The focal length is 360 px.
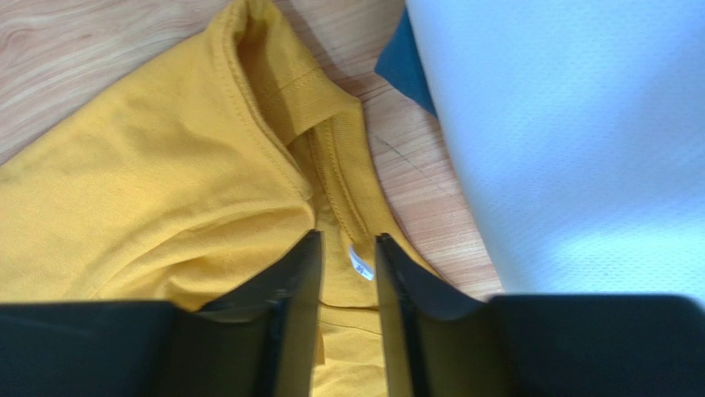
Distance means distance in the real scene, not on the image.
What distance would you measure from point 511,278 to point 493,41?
0.248ft

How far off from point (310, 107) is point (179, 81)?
2.29 inches

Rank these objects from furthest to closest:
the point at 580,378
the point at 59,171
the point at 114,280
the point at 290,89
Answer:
1. the point at 114,280
2. the point at 59,171
3. the point at 290,89
4. the point at 580,378

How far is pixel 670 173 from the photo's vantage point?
78 millimetres

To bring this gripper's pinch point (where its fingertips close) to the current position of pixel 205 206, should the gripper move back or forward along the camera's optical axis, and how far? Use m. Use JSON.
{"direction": "forward", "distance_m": 0.029}

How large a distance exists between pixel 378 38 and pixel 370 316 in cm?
16.5

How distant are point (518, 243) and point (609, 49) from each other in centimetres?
5.6

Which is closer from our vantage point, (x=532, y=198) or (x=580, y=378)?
(x=580, y=378)

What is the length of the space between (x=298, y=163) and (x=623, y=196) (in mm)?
122

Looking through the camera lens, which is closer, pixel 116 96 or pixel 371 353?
pixel 116 96

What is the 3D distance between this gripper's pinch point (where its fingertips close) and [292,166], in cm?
3.8

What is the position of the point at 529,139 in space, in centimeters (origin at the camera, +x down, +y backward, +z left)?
(-1.6, -9.5, -4.9)

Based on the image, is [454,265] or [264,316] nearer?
[264,316]

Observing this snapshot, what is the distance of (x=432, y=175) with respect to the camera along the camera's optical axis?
0.176 m

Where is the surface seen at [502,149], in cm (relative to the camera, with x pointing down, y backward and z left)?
(-1.4, -10.0, -4.4)

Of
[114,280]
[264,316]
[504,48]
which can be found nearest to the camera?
[264,316]

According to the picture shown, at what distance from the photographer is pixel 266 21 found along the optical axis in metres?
0.139

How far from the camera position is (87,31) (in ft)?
0.488

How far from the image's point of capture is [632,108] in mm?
81

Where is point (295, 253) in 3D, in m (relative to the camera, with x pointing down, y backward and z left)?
(0.018, -0.116, 0.017)

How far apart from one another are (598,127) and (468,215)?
10.6 cm

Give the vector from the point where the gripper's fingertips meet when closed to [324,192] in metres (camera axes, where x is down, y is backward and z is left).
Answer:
(-0.019, -0.027, 0.011)

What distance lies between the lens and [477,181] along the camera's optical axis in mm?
110

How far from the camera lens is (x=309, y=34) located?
0.145 meters

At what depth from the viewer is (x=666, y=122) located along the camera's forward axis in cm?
7.7

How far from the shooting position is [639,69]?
7.8cm

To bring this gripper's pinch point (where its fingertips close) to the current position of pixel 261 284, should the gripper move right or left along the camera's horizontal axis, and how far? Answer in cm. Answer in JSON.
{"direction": "left", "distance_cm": 2.1}
